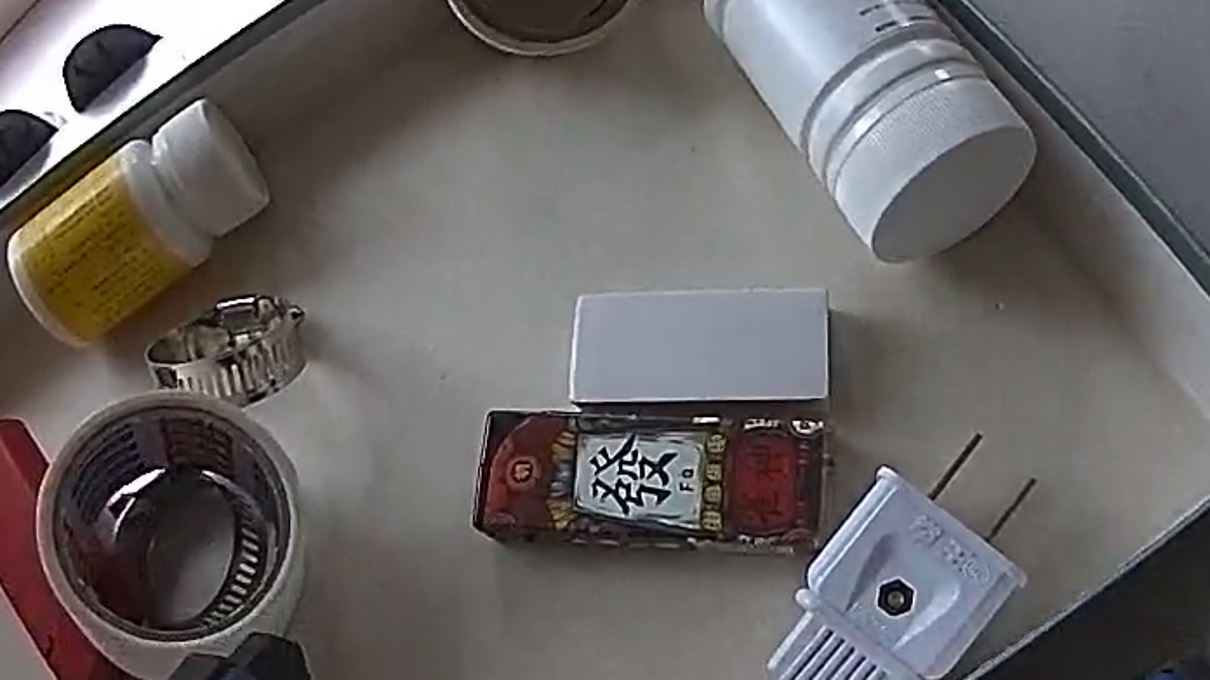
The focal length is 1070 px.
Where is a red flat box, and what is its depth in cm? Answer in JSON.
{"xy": [19, 566], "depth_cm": 20.8}
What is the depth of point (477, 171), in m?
0.242
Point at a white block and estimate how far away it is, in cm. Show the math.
Position in the image: (701, 350)
Edge pixels: (570, 350), (829, 348)
Apparent span = √((829 - 570)² + (350 - 348)²) = 259 px
Actual span ≈ 5.0 cm
Distance = focal length × actual span / apparent span = 1070 × 5.0 / 259 = 20.7 cm
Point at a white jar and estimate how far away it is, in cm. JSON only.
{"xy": [871, 75], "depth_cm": 18.9}
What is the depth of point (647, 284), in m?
0.223
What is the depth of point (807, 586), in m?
0.180
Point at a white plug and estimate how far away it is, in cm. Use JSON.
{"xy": [897, 588], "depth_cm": 17.8}
